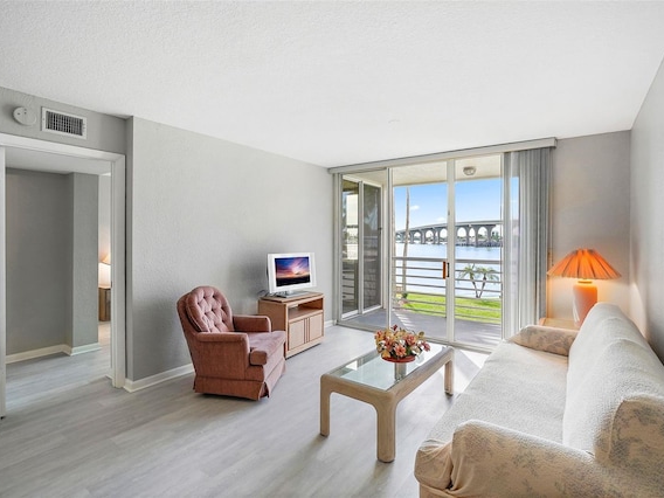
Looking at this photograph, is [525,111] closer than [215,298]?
Yes

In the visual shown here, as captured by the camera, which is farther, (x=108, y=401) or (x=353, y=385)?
(x=108, y=401)

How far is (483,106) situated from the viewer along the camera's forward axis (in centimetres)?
280

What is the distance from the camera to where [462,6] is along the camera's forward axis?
1615 millimetres

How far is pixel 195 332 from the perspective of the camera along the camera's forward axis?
118 inches

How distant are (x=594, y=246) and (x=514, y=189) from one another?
0.95 metres

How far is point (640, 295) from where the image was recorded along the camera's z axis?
282cm

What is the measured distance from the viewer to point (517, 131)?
3.43 meters

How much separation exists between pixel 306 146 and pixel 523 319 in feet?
10.2

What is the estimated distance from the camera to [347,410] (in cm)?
274

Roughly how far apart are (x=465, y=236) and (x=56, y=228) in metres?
4.98

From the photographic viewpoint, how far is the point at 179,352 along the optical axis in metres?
3.49

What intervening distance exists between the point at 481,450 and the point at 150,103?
3.14 meters

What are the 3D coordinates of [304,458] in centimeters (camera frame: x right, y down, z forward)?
(-16, 126, 215)

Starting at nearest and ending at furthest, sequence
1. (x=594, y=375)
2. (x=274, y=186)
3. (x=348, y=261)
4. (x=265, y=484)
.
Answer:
(x=594, y=375)
(x=265, y=484)
(x=274, y=186)
(x=348, y=261)

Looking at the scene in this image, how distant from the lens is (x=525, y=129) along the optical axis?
3.36 metres

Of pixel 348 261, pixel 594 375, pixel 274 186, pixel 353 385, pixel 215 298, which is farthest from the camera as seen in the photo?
pixel 348 261

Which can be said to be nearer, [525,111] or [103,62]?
[103,62]

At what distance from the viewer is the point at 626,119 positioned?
306 centimetres

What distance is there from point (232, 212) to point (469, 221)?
114 inches

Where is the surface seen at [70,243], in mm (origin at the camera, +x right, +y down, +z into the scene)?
(-3054, -61, 4233)

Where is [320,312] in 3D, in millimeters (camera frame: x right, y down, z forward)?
(-136, 796, 4446)

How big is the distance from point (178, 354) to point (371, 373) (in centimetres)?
202
